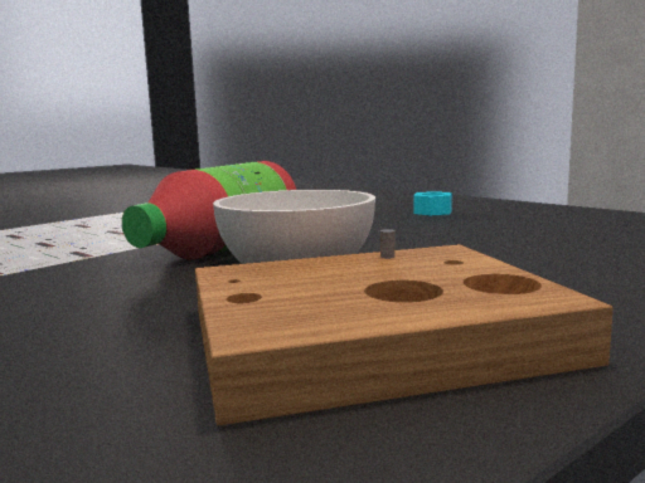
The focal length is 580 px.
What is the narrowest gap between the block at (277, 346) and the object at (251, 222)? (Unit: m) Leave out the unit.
0.016
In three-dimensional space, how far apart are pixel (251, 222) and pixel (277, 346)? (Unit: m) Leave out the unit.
0.153
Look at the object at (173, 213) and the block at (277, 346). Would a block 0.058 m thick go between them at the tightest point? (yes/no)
yes
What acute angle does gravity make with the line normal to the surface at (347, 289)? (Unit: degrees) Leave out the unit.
0
